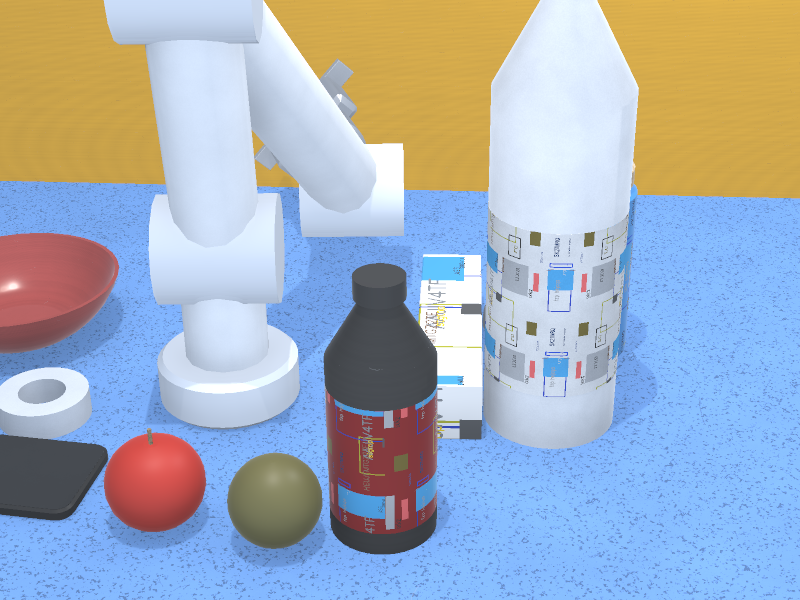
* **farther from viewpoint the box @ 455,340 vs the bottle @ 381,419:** The box.
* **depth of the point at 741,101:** 134 centimetres.
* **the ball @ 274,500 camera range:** 75 centimetres.
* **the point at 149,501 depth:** 77 centimetres.
